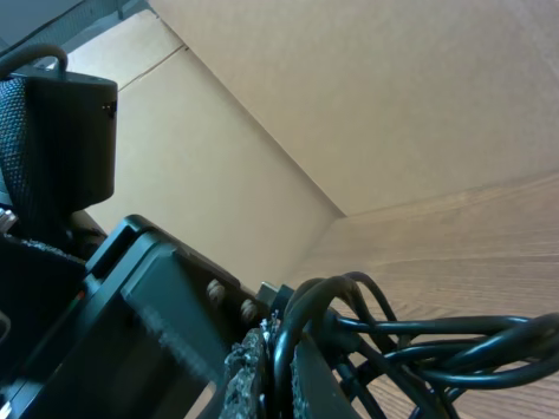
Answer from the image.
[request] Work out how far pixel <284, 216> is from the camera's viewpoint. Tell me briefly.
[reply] Measured from the camera, pixel <284, 216> is 109.3cm away.
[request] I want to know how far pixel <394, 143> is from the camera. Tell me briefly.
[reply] From the viewpoint of this photo, pixel <394, 143> is 73.5cm away.
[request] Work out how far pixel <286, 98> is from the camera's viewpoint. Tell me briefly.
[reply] Seen from the camera, pixel <286, 98> lies at a depth of 87.2cm.
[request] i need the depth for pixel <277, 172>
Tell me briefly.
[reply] From the viewpoint of this photo, pixel <277, 172> is 110.5cm away.
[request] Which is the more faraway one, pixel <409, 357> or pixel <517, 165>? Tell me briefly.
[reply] Out of pixel <409, 357> and pixel <517, 165>, the one further from the camera is pixel <517, 165>.
